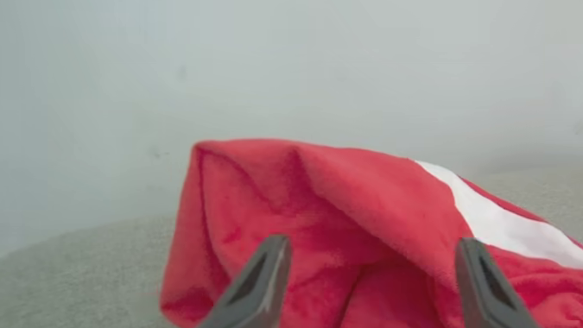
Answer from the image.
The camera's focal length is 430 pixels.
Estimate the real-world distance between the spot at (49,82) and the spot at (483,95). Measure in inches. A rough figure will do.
About 20 in.
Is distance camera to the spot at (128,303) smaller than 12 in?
Yes.
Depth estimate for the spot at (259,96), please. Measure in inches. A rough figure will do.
About 19 in.
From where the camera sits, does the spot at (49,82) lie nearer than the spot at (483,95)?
Yes.
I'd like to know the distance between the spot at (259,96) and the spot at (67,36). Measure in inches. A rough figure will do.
About 7 in.
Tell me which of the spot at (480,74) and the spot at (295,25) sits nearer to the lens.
The spot at (295,25).
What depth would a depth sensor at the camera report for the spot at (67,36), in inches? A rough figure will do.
About 16 in.
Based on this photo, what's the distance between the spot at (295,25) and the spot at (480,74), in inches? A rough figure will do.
About 10 in.
